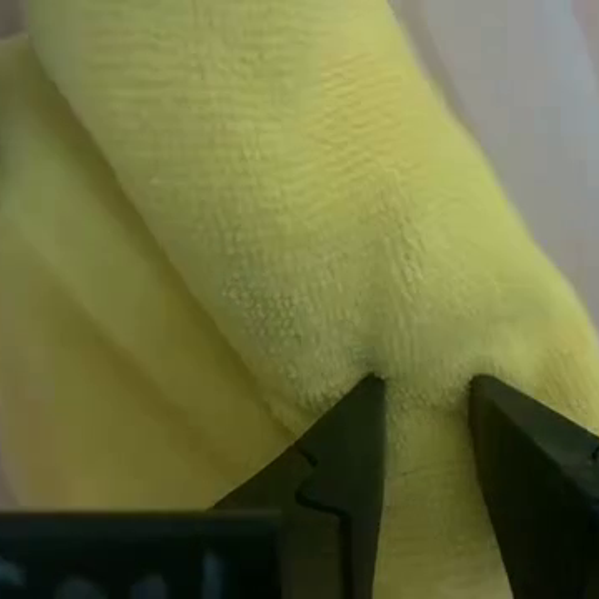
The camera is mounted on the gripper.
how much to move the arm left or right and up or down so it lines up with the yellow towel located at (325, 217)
Left by 2.1 centimeters, then up by 3.2 centimeters.
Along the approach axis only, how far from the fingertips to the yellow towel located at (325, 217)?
2.0 centimeters.
